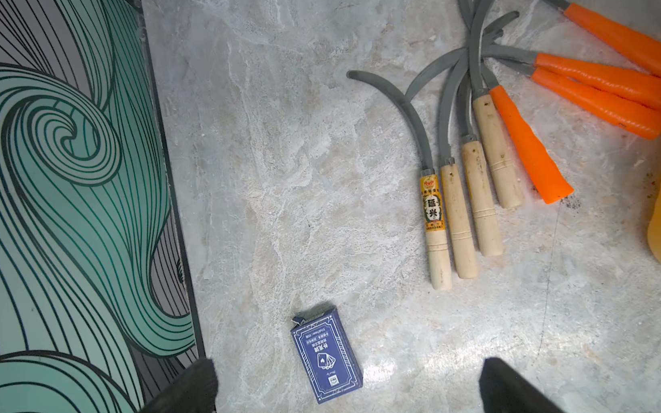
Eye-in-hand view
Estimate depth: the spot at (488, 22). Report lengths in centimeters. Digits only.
33.6

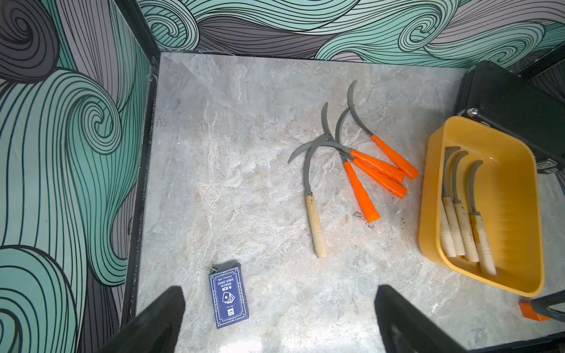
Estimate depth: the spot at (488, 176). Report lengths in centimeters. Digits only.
54.1

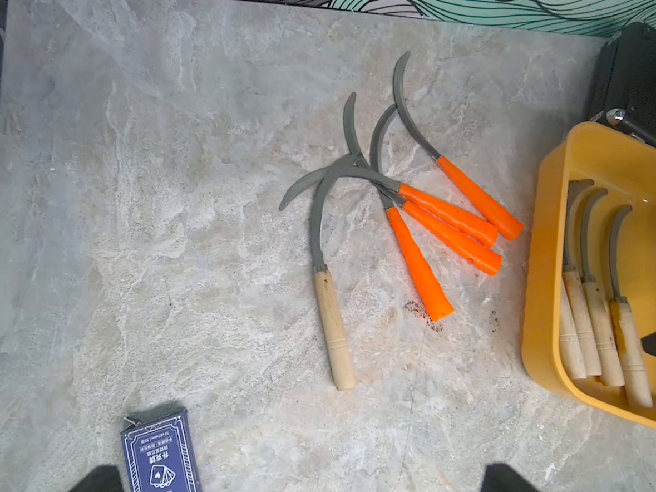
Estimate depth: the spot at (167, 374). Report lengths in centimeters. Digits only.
37.9

